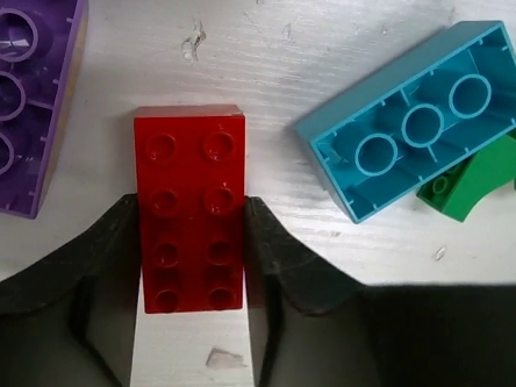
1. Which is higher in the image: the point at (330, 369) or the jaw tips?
the jaw tips
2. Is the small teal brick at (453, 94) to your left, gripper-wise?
no
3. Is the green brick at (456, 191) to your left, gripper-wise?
no
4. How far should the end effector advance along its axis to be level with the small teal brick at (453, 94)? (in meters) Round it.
0.02
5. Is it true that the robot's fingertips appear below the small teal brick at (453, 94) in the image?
yes
